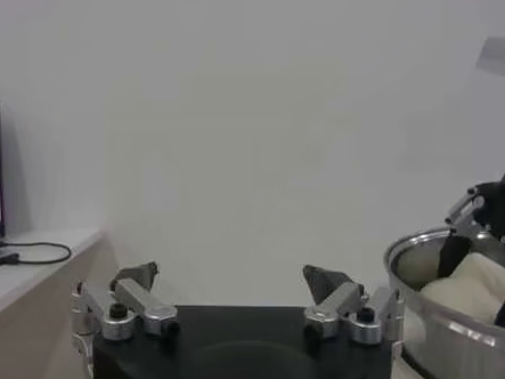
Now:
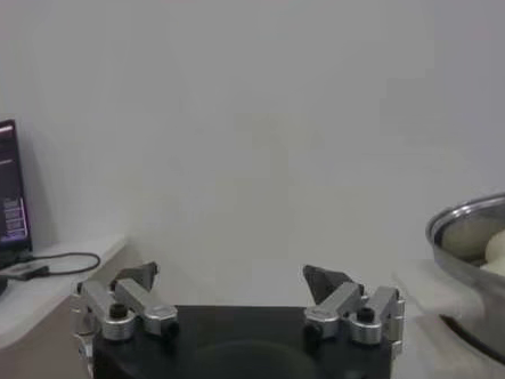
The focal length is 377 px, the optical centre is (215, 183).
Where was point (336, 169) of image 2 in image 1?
[311, 185]
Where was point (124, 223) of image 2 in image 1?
[100, 217]
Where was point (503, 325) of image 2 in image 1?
[439, 351]
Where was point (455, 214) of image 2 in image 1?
[413, 241]
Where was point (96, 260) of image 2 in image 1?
[67, 252]
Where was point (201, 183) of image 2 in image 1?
[179, 185]
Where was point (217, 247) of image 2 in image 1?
[189, 249]
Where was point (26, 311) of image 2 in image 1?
out of view
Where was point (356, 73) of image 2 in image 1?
[339, 95]
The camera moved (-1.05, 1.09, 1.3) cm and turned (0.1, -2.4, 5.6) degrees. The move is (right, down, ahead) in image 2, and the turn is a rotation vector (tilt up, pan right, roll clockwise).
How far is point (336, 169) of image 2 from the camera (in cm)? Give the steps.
Match in image 1: (311, 185)
Lens distortion: small
Corrected for the turn = (311, 185) rotated by (-0.1, 2.4, -5.6) degrees = (328, 175)
Parallax in x = 328 − 336 = -8 px, too small to triangulate
Estimated depth ≈ 65.4 cm
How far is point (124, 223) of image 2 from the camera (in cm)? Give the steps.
Match in image 1: (100, 217)
Lens distortion: small
Corrected for the turn = (100, 217) rotated by (-0.1, 2.4, -5.6) degrees = (121, 227)
Parallax in y = 227 − 223 = 4 px, too small to triangulate
Estimated depth ≈ 72.8 cm
